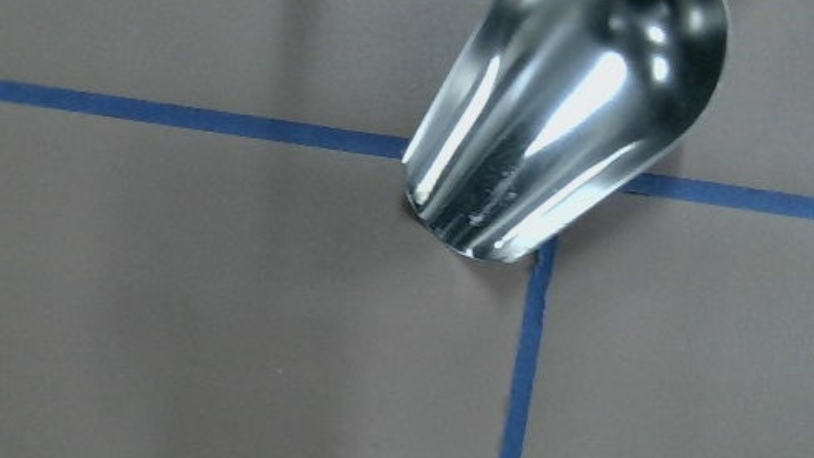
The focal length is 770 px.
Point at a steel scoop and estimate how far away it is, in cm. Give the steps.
Position in the image: (595, 57)
Edge pixels: (484, 19), (674, 142)
Size in the image = sqrt((674 - 484)^2 + (142 - 19)^2) = 226 px
Real size ≈ 9.4 cm
Distance from the camera = focal length * real size / size in the image = 770 * 9.4 / 226 = 32.0 cm
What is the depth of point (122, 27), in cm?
36.1
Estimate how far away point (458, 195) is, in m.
0.343
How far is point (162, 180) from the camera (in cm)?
36.2
